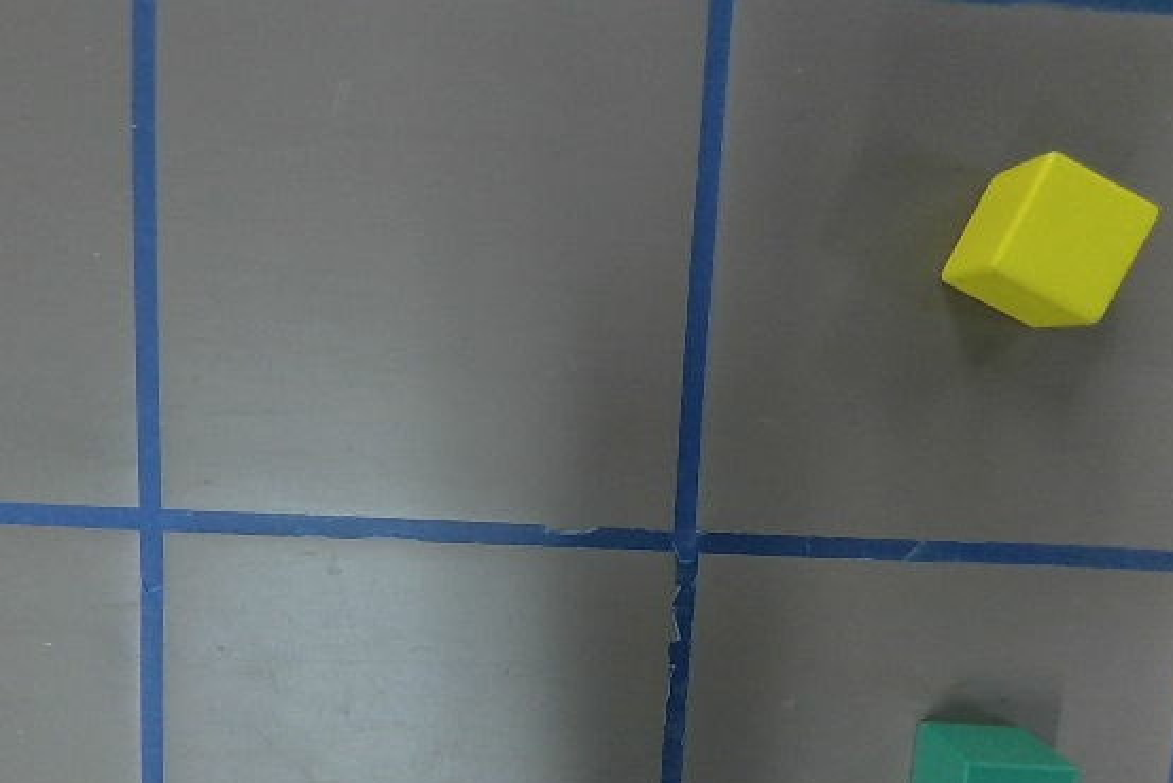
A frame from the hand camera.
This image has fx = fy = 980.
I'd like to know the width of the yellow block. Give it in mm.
63
